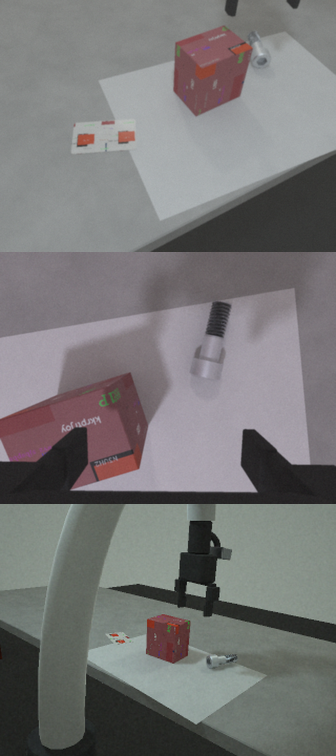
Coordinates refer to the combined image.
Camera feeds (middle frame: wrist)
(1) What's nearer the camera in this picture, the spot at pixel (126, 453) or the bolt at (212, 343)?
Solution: The spot at pixel (126, 453) is closer.
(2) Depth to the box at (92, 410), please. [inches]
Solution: I'd estimate 5.9 in.
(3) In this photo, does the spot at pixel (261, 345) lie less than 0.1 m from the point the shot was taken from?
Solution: No.
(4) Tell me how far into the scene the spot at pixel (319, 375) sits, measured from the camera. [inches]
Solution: I'd estimate 9.5 in.
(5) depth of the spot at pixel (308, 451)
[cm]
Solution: Roughly 25.2 cm from the viewpoint.
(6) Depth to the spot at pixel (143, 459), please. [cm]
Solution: Depth: 25.0 cm.
